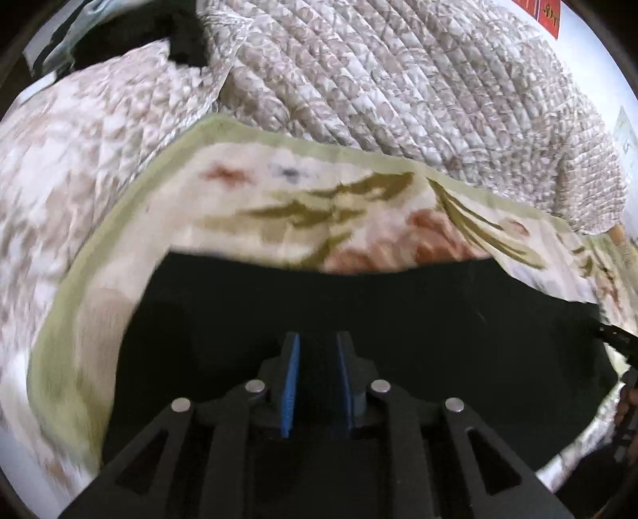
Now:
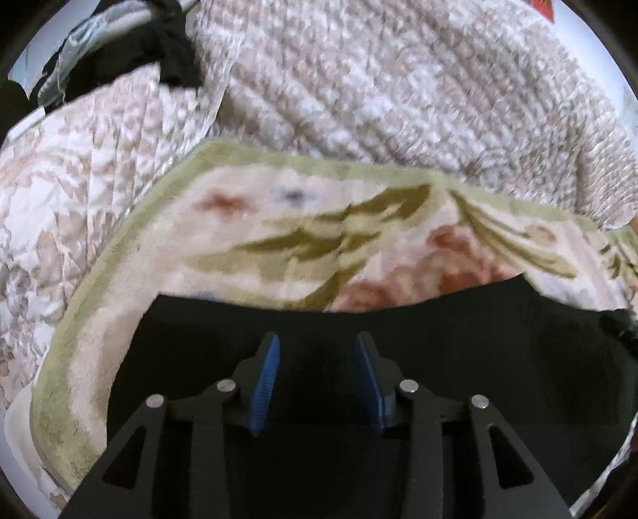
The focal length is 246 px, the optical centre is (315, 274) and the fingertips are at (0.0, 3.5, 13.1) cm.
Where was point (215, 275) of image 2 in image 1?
[221, 235]
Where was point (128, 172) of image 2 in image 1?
[136, 140]
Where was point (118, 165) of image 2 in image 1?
[127, 132]
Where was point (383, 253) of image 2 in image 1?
[367, 227]
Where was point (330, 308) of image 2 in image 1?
[322, 269]
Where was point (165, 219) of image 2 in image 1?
[172, 185]
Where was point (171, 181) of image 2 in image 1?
[175, 151]
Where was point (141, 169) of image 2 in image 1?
[147, 139]
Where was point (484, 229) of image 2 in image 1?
[459, 216]
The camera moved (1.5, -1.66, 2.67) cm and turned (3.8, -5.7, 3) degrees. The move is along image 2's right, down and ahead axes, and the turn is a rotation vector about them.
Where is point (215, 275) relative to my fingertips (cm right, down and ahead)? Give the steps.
Same point in image 1: (221, 235)
Lens distortion: small
Corrected for the turn = (221, 235) rotated by (-3.8, 5.7, -3) degrees = (247, 257)
Disparity in x = 247 − 215 = 32 px
Pixels from centre = 247 − 315 = -68 px
Depth = (focal length × move right − pixels from centre × move ahead) / disparity = (246 × 1.5 − (-68) × 2.67) / 32 = (369 − (-181.56)) / 32 = 550.56 / 32 = 17.2 cm
Right of the camera ≈ -7.4 cm
Down from the camera ≈ 0.1 cm
Offset = (right, down, depth) − fingertips = (-7.4, 0.1, 17.2) − (0.0, 3.5, 13.1) = (-7.4, -3.4, 4.1) cm
If I closed now, would that point be between the fingertips? no
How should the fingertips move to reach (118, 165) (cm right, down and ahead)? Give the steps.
Same point in image 1: (127, 132)
Lens distortion: significant, but it mostly cancels in the depth
Corrected for the turn = (127, 132) rotated by (-3.8, 5.7, -3) degrees = (162, 170)
Disparity in x = 162 − 118 = 44 px
Pixels from centre = 162 − 315 = -153 px
Depth = (focal length × move right − pixels from centre × move ahead) / disparity = (246 × 1.5 − (-153) × 2.67) / 44 = (369 − (-408.51)) / 44 = 777.51 / 44 = 17.7 cm
Right of the camera ≈ -20.9 cm
Down from the camera ≈ -11.5 cm
Offset = (right, down, depth) − fingertips = (-20.9, -11.5, 17.7) − (0.0, 3.5, 13.1) = (-20.9, -15.0, 4.6) cm
If I closed now, would that point be between the fingertips? no
